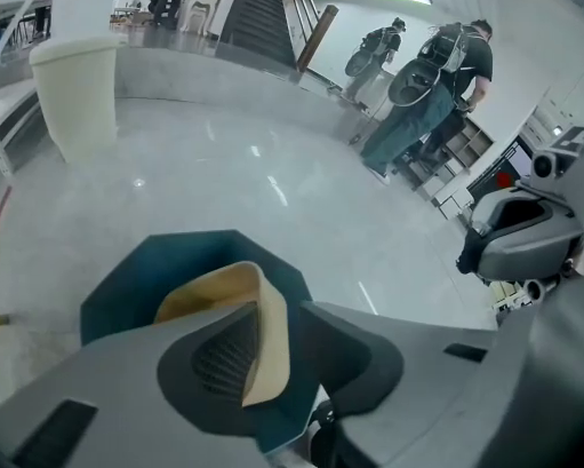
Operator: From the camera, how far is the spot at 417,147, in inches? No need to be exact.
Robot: 66 inches
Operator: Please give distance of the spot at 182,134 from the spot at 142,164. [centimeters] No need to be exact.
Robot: 27 centimeters
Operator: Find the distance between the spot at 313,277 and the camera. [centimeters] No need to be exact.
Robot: 59 centimeters
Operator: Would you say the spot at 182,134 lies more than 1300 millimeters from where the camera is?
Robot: no
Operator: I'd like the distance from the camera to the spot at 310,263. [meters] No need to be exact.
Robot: 0.61 meters
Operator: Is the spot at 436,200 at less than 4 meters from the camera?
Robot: yes
